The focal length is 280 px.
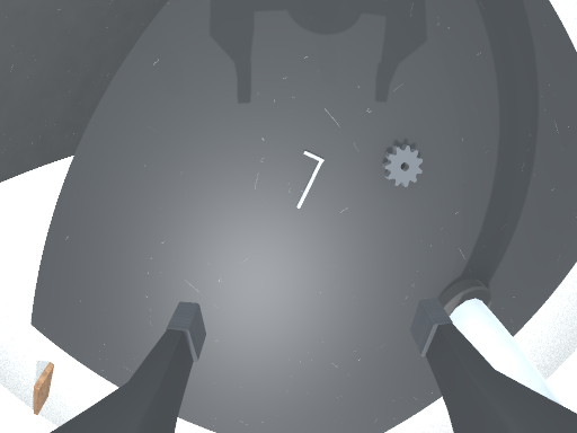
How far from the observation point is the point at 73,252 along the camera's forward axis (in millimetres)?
254

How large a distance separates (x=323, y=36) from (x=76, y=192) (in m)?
0.275

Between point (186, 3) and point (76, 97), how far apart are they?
602 millimetres

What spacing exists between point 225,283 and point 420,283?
21.3 cm

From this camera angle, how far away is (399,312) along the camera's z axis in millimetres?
302

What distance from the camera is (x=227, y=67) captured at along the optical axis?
201mm

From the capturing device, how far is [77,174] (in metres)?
0.224

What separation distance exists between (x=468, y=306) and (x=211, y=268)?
11.41 inches

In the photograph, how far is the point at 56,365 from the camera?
1.532 meters

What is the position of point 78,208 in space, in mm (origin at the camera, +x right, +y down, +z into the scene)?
(-218, -9, 236)

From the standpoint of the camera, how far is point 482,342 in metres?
0.222

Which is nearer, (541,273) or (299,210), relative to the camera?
(299,210)

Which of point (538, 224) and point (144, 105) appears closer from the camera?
point (144, 105)

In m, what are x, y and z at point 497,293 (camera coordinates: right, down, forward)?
(0.291, 0.107, 0.307)

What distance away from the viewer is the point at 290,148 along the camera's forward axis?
22.9cm

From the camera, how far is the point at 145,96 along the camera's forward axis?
0.205 metres

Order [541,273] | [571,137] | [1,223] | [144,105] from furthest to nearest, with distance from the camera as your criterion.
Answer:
1. [1,223]
2. [541,273]
3. [571,137]
4. [144,105]
